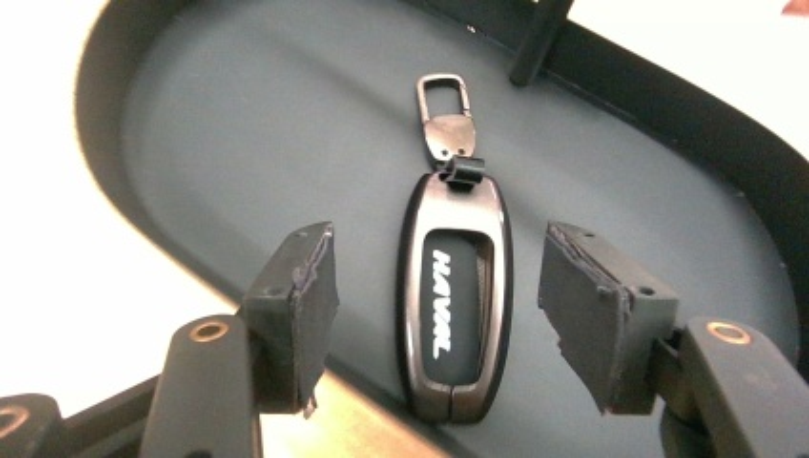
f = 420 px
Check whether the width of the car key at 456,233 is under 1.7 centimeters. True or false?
False.

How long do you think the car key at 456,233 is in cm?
13.1 centimeters.

